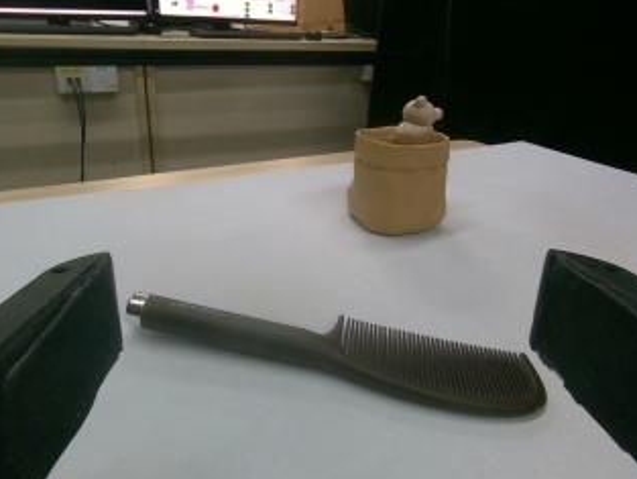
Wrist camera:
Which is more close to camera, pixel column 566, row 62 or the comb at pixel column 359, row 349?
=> The comb at pixel column 359, row 349.
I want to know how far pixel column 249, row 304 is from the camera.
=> About 10.9 in.
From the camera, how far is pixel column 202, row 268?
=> About 12.2 in.
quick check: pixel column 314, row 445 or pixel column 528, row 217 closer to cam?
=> Pixel column 314, row 445.
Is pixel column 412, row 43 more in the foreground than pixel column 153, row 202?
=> No.
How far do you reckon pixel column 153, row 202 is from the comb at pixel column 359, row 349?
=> About 10.1 in.
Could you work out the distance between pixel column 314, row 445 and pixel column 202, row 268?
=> About 6.2 in.
